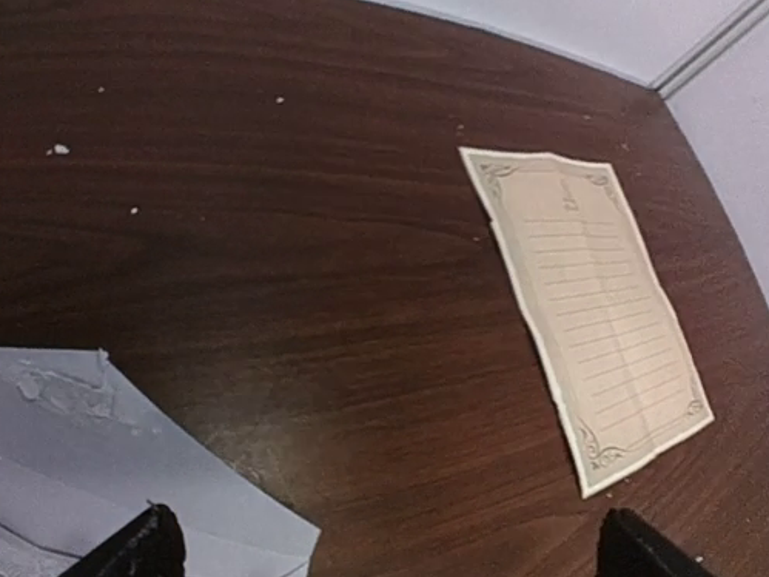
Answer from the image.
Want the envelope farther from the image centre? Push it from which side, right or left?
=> right
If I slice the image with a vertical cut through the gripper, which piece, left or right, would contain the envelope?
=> left
